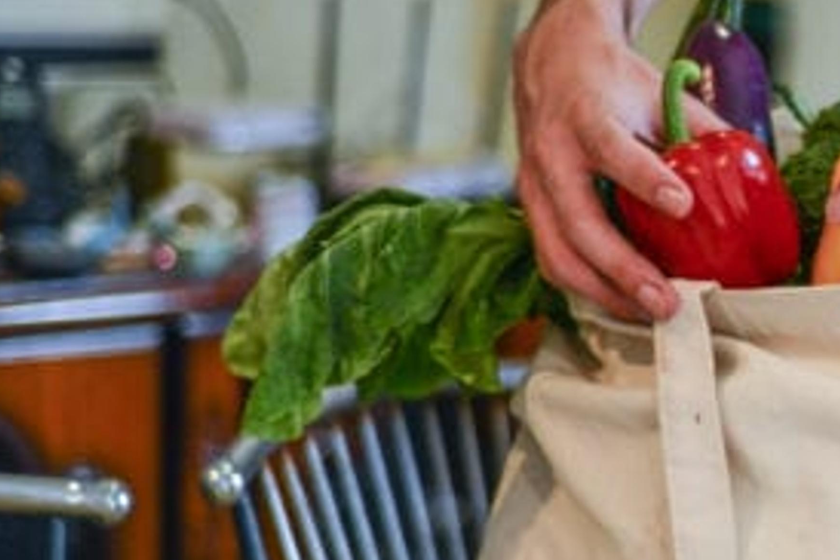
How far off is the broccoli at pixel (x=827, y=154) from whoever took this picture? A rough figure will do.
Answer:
2.0 meters.
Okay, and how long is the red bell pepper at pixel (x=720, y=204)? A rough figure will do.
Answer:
0.1 meters.
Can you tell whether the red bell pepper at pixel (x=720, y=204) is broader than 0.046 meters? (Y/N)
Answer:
Y.
